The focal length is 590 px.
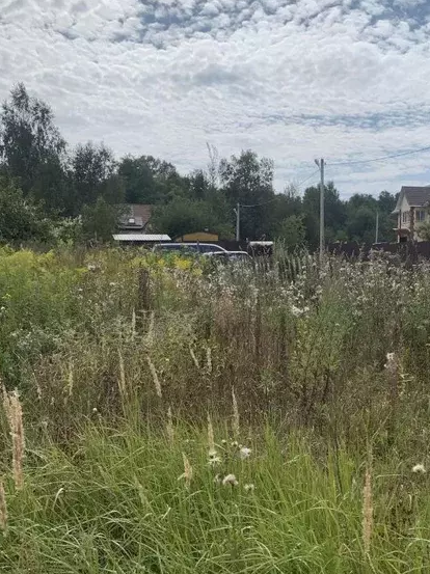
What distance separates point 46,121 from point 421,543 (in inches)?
1820

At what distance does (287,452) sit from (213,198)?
5853 centimetres

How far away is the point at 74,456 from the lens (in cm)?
268

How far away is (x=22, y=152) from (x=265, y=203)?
26.3m

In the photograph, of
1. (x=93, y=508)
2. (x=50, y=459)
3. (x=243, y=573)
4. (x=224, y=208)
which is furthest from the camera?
(x=224, y=208)

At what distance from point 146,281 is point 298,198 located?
62.3 meters

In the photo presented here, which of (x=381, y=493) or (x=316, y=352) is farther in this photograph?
(x=316, y=352)

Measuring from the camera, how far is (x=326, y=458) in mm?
2577

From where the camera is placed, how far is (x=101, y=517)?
209 centimetres

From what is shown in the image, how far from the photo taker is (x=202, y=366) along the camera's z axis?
13.8 ft

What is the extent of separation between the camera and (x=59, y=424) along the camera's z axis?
128 inches

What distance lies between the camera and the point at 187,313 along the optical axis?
555 cm

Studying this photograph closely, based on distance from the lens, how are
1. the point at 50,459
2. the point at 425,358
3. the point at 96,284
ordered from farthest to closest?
the point at 96,284, the point at 425,358, the point at 50,459

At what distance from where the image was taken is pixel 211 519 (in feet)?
6.79

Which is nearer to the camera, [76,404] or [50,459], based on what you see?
[50,459]

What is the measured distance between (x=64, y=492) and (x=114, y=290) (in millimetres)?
4273

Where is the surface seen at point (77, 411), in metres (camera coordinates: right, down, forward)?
(-0.79, 0.72, 3.40)

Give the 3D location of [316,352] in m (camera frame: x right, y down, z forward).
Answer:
(0.77, 0.50, 4.47)

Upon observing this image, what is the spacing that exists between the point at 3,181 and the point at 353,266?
1686 centimetres

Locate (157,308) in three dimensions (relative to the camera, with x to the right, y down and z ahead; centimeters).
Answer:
(-59, 23, 607)

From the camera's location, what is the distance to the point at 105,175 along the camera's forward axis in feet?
163

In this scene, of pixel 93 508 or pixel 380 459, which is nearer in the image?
pixel 93 508

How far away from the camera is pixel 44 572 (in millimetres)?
1732
